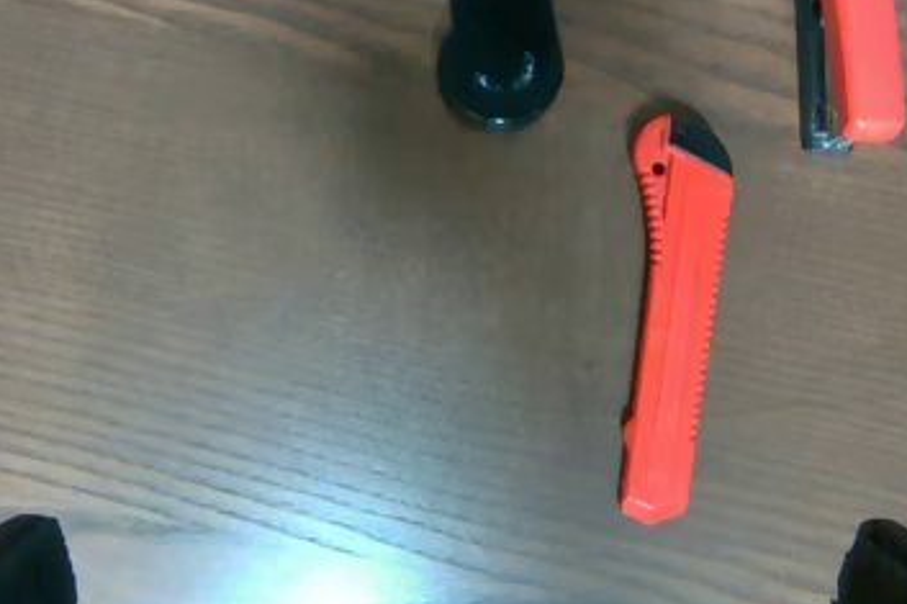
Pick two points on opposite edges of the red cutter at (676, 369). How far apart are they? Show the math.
Actual size ≈ 14.8 cm
Opposite edges: (672, 518), (685, 115)
Apparent size = sqrt((685 - 672)^2 + (518 - 115)^2) = 403 px
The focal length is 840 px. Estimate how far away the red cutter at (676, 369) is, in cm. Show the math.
Depth = focal length * actual size / apparent size = 840 * 14.8 / 403 = 30.8 cm
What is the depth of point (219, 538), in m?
0.305
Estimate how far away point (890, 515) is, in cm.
31.5
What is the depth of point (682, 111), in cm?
32.4
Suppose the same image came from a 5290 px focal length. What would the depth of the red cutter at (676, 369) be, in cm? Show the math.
Depth = focal length * actual size / apparent size = 5290 * 14.8 / 403 = 194.3 cm
